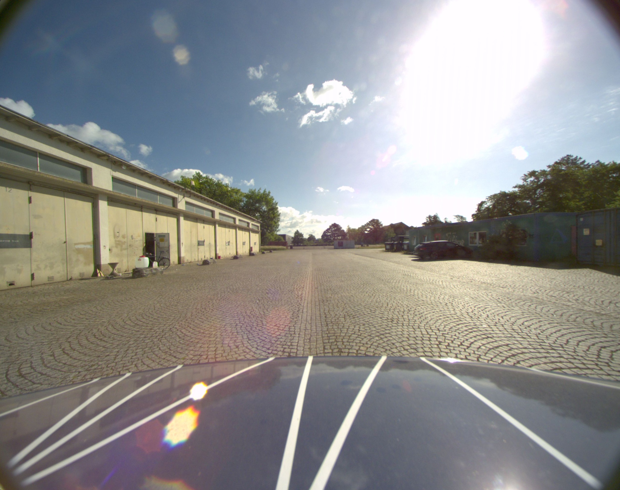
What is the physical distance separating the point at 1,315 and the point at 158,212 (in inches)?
391

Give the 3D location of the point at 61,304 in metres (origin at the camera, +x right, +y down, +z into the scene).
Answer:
(-6.81, 1.56, 5.94)

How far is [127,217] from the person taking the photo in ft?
37.6

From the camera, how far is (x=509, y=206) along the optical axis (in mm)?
37536

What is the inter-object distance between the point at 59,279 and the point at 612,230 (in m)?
23.2

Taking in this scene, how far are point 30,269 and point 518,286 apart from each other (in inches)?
685

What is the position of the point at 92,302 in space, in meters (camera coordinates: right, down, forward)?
(-6.12, 1.54, 6.10)

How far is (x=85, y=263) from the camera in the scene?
9.30m

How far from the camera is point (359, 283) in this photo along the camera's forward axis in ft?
30.4

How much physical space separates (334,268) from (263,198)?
3241 centimetres

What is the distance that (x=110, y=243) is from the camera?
34.2ft

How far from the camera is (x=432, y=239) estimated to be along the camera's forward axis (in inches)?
947

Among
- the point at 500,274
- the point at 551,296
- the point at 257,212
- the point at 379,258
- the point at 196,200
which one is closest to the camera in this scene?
the point at 551,296

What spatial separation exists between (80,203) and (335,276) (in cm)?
1167

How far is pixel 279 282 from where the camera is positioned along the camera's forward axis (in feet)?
31.0

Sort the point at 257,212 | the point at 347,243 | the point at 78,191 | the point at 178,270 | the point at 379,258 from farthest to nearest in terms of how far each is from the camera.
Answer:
the point at 347,243 → the point at 257,212 → the point at 379,258 → the point at 178,270 → the point at 78,191

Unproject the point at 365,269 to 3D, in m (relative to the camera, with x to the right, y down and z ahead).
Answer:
(3.49, 1.38, 13.93)

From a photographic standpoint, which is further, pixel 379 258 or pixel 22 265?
pixel 379 258

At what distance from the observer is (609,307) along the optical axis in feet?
18.0

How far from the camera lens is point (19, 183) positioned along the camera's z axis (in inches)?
286

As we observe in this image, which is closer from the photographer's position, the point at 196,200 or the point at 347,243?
the point at 196,200

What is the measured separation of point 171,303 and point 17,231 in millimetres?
6315

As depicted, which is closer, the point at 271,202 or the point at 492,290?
the point at 492,290
